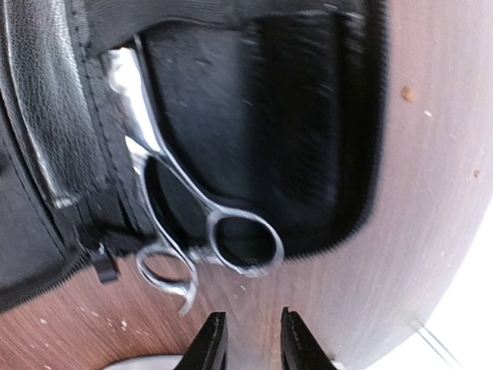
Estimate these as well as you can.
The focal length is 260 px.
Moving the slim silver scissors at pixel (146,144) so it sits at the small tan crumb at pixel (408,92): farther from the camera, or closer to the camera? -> farther
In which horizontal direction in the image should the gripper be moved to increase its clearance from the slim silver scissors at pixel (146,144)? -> right
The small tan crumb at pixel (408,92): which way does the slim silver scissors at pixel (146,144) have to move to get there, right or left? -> right
